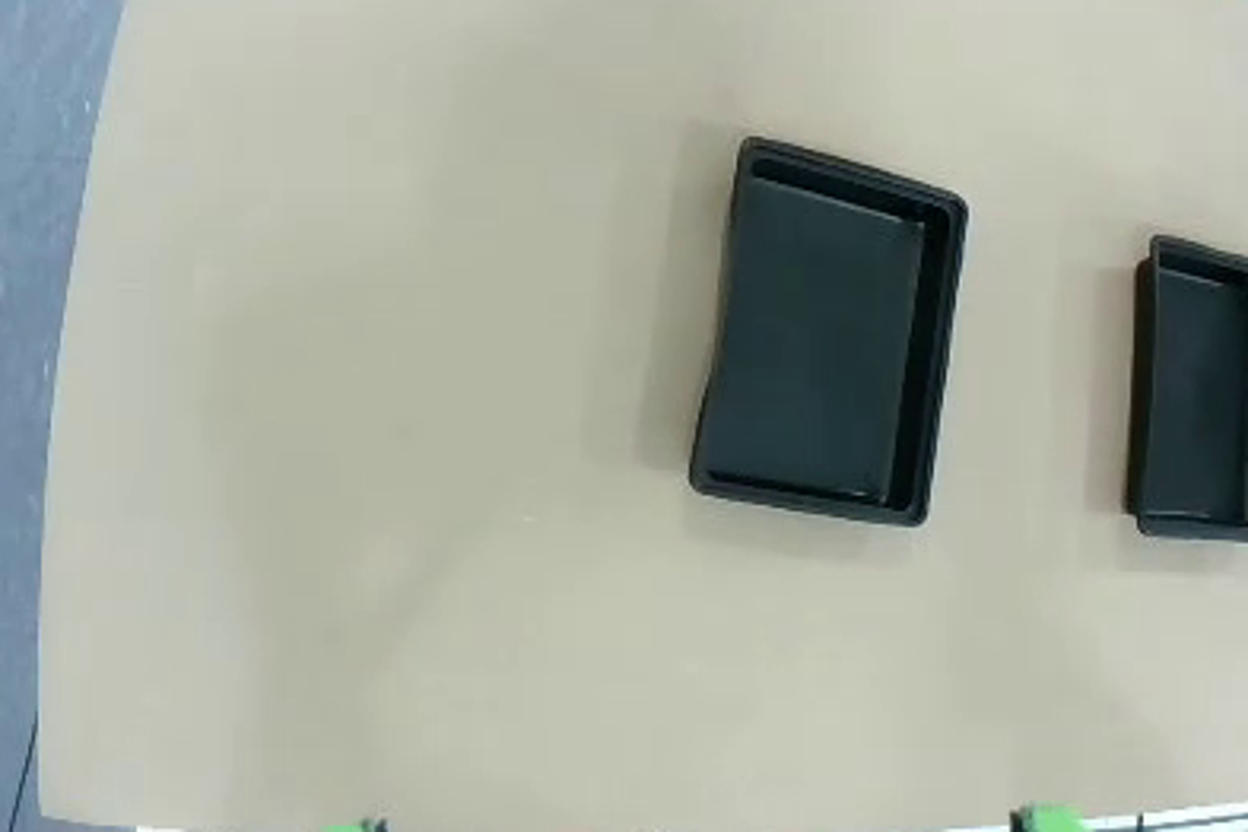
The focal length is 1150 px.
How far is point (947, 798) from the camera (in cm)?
66.5
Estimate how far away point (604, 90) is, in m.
0.58
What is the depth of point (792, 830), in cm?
62.9
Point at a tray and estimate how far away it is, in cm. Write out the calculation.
Location: (839, 255)
Endpoints: (805, 508), (859, 166)
Size in the image = sqrt((859 - 805)**2 + (508 - 166)**2) = 346 px
True size ~ 18.9 cm
Distance = focal length * true size / size in the image = 1150 * 18.9 / 346 = 62.8 cm
